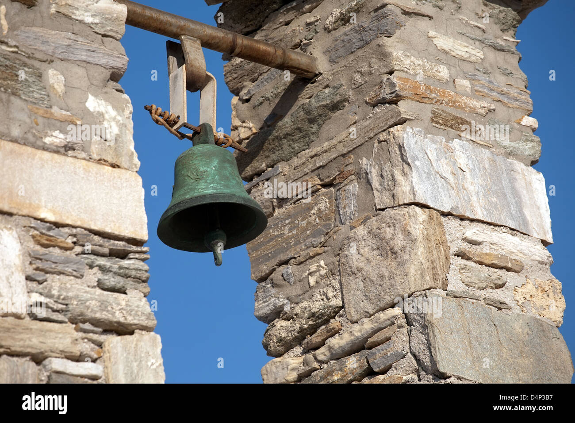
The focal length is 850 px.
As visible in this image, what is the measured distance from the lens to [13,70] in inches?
110

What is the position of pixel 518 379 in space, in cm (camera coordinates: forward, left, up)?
(349, -95, -69)

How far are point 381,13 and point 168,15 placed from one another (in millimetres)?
1064

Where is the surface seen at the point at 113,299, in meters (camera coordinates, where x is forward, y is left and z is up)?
(2.62, 0.54, -0.27)

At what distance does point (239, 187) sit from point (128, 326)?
2.90 ft

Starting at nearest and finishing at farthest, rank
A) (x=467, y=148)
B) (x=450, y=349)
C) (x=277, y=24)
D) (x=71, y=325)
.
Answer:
(x=71, y=325) → (x=450, y=349) → (x=467, y=148) → (x=277, y=24)

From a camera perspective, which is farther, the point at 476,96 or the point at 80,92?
the point at 476,96

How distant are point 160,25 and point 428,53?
132cm

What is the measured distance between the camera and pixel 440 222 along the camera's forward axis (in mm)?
3725

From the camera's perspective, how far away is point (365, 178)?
396 centimetres

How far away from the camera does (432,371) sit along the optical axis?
11.0ft

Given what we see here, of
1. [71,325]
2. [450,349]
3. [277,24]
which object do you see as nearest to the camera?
[71,325]

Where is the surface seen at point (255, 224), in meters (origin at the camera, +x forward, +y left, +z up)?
(3.47, 0.13, -0.05)

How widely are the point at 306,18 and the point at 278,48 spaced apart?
402 millimetres

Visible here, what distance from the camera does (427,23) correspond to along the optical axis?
4273 mm

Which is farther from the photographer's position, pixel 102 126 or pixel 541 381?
pixel 541 381

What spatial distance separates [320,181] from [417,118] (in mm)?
602

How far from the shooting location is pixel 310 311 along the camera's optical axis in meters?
4.04

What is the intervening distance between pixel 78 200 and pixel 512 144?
2382 mm

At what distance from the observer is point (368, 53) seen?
13.7ft

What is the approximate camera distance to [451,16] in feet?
14.4

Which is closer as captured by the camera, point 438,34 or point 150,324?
point 150,324

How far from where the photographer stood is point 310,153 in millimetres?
4363
